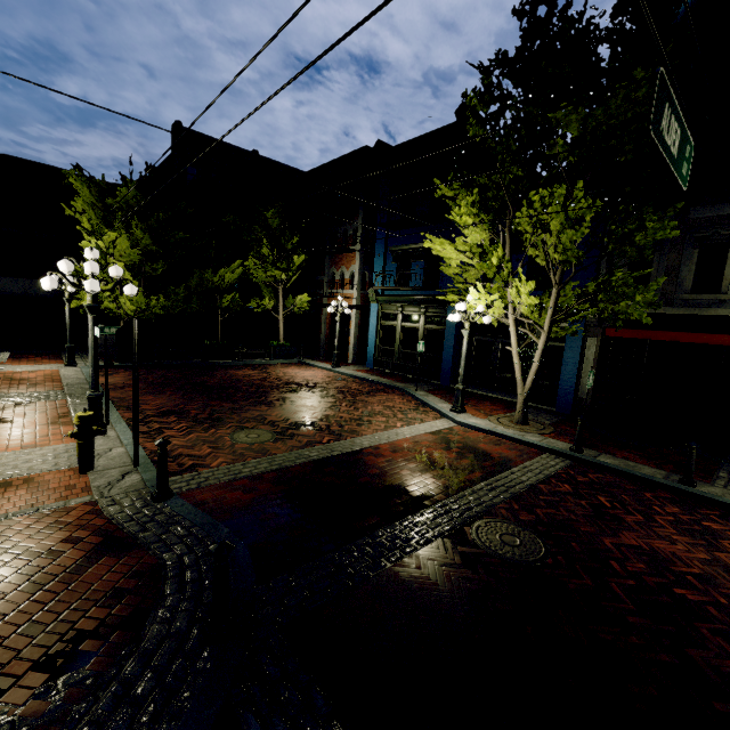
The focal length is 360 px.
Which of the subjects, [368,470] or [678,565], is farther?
[368,470]

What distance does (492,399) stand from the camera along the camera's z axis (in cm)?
1407

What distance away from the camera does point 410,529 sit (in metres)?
5.17

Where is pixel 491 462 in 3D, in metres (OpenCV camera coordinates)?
(2.74, 2.12, 7.93)

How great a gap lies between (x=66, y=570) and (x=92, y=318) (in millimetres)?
5014

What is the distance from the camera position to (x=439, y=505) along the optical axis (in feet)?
19.4

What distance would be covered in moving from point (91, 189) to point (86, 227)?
157 cm

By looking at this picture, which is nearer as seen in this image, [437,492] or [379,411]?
[437,492]

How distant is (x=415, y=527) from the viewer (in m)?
5.23

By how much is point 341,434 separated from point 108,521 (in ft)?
17.0

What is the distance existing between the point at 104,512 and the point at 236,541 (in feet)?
6.07

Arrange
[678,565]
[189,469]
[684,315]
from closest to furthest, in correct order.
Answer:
[678,565] < [189,469] < [684,315]

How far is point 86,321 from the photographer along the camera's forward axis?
20609mm

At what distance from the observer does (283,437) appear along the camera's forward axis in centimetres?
852

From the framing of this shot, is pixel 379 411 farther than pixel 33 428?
Yes

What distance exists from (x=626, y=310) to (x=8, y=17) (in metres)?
127

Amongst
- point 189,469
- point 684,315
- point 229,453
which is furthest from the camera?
point 684,315

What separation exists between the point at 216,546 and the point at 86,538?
2376 mm

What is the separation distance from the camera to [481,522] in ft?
18.0

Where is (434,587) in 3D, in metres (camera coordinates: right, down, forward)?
(0.77, 2.50, 4.09)

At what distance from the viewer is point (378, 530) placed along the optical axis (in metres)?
5.08

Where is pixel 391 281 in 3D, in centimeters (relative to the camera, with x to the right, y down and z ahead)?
(139, -435, 1895)

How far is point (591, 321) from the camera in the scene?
1192 cm
